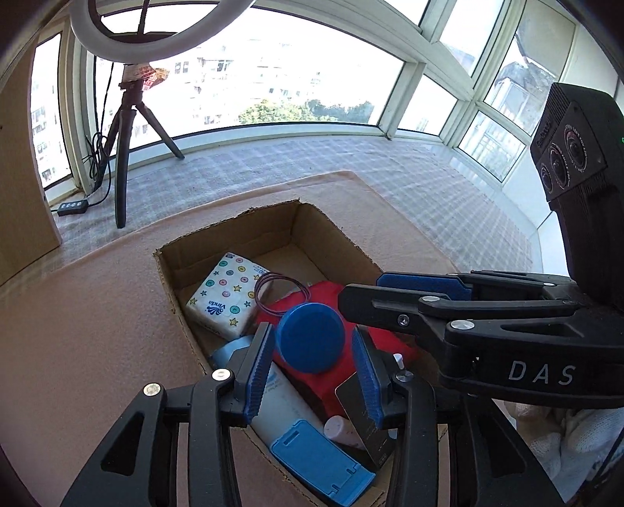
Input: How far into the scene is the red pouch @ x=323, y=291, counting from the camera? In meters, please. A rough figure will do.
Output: 0.23
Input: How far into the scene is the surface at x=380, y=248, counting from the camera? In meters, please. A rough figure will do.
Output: 0.35
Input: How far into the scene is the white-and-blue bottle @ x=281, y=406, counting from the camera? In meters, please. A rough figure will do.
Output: 0.15
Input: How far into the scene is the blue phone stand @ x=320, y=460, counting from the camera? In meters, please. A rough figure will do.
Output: 0.13
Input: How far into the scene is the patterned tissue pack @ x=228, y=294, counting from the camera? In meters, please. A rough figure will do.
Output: 0.20
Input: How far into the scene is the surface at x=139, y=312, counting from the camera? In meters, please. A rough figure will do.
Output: 0.19
